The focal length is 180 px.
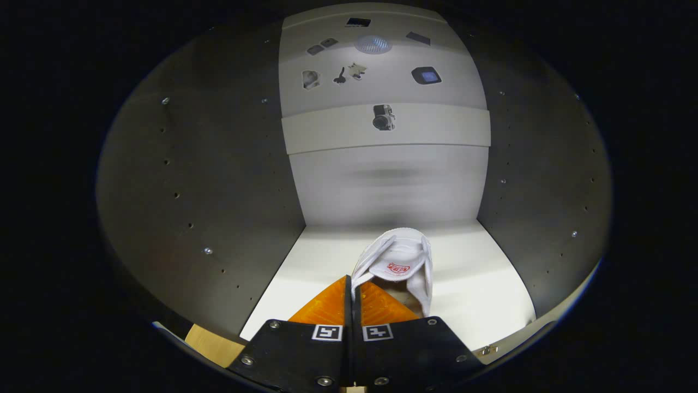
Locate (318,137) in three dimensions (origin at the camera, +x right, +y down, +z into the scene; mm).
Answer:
(-51, -111, 240)

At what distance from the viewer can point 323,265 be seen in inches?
8.95

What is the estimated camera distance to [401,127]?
221 mm

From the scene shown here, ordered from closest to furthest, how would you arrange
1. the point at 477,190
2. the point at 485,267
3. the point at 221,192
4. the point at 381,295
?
the point at 381,295
the point at 221,192
the point at 485,267
the point at 477,190

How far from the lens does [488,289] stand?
140 mm

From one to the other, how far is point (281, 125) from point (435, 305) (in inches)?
13.27

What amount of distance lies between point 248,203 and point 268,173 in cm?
5.9

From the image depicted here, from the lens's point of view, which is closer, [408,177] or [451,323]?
[451,323]

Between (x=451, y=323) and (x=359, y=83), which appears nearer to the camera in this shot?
(x=451, y=323)

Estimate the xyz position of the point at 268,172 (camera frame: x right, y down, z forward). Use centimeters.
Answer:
(-11.3, -4.8, 21.5)

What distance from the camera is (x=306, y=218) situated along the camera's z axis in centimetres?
31.6

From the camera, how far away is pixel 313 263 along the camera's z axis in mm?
231

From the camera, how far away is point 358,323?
0.237 ft

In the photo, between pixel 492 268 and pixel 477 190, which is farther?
pixel 477 190

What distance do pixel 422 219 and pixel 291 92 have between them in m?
0.32

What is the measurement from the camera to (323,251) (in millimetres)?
255

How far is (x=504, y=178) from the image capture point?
182 millimetres

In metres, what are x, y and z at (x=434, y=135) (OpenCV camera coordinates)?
(0.114, -0.110, 0.218)

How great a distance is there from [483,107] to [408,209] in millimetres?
237

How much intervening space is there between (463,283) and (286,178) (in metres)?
0.29

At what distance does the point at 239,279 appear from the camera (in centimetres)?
14.4

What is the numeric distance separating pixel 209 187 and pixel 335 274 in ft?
0.60

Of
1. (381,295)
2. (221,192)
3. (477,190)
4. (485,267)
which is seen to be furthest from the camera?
(477,190)
